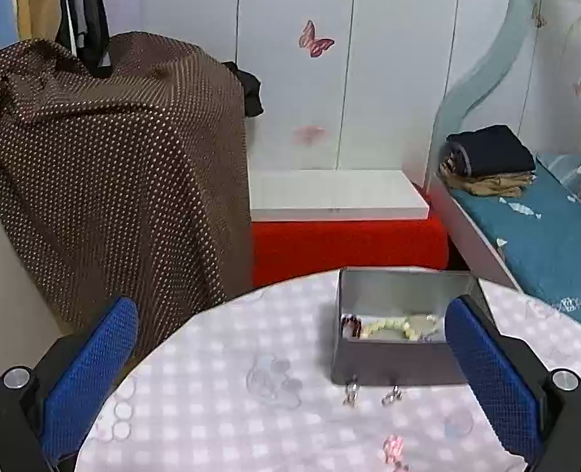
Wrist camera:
[request] Guess how far the checked tabletop at (x=196, y=445) is from the lens. (in cm) Just the number.
[reply] 27.8
[request] What's the distance from my viewpoint to the point at (x=342, y=62)? (in cm) Just the number.
[reply] 125.0
[request] Compute the depth of the point at (x=527, y=316) in camera coordinates. (in cm) Just the number.
[reply] 39.6
[request] How far is the point at (x=466, y=398) from where the picture was taken? (in cm) Just the number.
[reply] 31.4
[request] i need the depth for the point at (x=393, y=180)
(in cm) Just the number.
[reply] 140.5
